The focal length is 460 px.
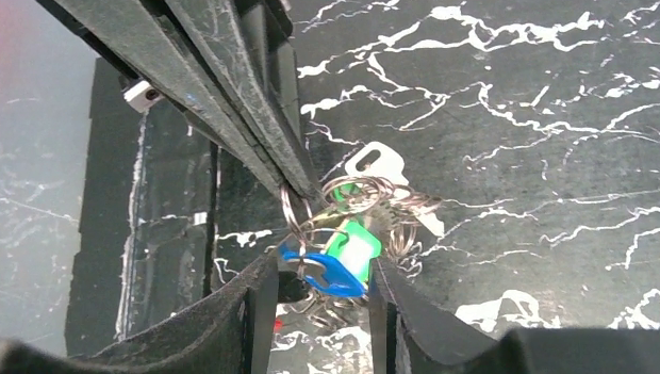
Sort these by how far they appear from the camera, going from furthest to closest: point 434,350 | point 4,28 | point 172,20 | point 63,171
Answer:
point 4,28 → point 63,171 → point 172,20 → point 434,350

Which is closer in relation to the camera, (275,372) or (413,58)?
(275,372)

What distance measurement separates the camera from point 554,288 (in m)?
0.265

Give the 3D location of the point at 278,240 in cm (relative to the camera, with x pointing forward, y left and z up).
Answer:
(32.7, 3.6, -3.8)

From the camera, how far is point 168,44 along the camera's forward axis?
0.141 metres

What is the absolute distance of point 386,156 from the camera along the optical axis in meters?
0.324

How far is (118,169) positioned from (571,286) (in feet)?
1.150

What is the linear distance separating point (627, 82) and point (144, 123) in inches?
14.34

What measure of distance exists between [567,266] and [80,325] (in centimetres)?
34.9

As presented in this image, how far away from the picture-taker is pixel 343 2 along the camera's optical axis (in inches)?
14.90

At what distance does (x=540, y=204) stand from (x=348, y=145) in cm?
13.5

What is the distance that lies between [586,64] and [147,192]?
1.104 feet

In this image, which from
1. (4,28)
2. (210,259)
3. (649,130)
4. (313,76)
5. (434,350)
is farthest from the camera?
(4,28)

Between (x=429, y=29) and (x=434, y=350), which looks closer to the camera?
(x=434, y=350)

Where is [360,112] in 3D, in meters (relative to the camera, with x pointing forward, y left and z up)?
(0.341, -0.022, 0.054)

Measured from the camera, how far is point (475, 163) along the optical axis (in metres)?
0.303

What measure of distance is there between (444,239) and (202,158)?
20.0cm

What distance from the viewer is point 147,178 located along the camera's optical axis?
382 millimetres

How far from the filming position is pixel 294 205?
0.531 ft

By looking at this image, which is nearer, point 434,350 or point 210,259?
point 434,350

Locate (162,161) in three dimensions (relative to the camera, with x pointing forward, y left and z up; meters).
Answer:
(0.383, 0.137, 0.021)

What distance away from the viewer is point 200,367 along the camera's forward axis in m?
0.070

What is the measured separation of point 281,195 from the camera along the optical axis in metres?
0.155
